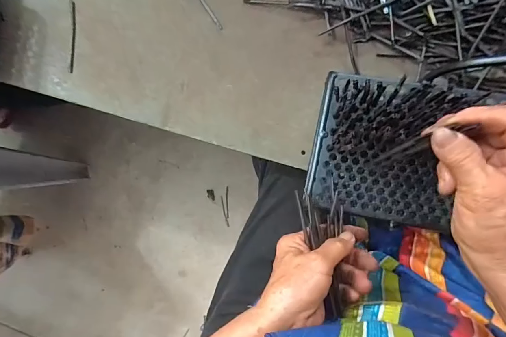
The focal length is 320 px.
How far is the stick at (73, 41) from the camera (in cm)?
45.6
